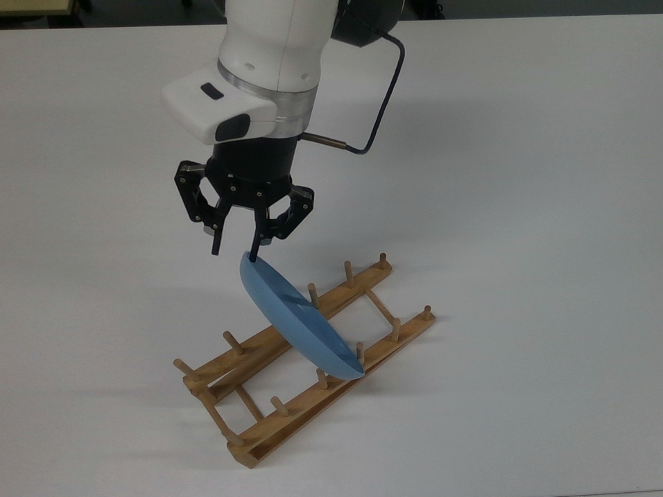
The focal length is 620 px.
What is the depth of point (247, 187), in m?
0.613
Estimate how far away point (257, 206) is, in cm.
62.2
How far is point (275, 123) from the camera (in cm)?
53.4
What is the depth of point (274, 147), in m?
0.560
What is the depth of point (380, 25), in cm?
58.8
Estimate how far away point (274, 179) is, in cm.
58.7
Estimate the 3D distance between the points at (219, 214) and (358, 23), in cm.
23.4
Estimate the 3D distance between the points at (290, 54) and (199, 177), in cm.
18.0
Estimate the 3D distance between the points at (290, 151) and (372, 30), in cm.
14.0
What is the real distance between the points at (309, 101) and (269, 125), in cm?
4.3
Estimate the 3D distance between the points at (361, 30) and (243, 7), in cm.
14.1
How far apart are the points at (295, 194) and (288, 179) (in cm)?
1.6
